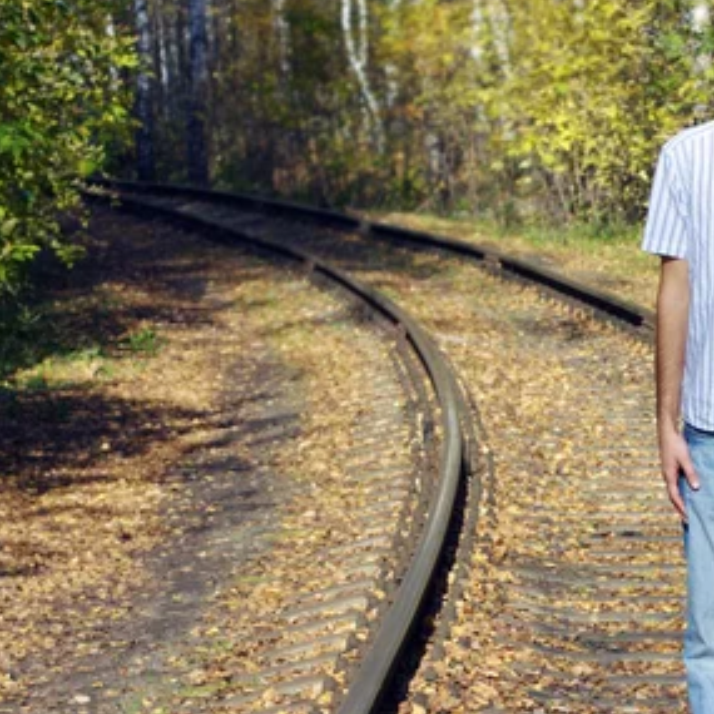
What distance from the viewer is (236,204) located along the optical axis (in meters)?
32.1

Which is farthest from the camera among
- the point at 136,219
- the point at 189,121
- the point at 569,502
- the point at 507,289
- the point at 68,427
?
the point at 189,121

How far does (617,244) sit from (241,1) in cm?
1758

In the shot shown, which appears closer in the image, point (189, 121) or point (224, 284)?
point (224, 284)

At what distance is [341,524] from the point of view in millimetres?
10273

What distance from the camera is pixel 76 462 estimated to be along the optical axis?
1281 centimetres

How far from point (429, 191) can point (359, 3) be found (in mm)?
10363

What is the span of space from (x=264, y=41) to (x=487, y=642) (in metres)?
31.1

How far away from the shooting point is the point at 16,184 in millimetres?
15841

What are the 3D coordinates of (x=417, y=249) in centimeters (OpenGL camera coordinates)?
(67, 120, -2412)

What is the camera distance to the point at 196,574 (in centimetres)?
974

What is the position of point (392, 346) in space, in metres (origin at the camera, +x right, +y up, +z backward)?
(0.27, 0.07, -16.28)

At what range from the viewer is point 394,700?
6938 mm

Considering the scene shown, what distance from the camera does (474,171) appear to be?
31667mm

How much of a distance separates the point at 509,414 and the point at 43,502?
9.65ft

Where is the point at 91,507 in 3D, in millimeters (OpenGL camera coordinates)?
(-1397, -793, -11418)

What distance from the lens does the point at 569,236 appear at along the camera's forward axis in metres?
25.0

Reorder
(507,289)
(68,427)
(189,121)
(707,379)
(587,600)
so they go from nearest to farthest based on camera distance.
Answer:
(707,379), (587,600), (68,427), (507,289), (189,121)

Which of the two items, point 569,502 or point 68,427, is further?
point 68,427

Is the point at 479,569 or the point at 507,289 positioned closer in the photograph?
the point at 479,569

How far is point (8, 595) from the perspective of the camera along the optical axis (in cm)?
947

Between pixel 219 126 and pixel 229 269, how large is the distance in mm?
16296

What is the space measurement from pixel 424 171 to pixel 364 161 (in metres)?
1.24
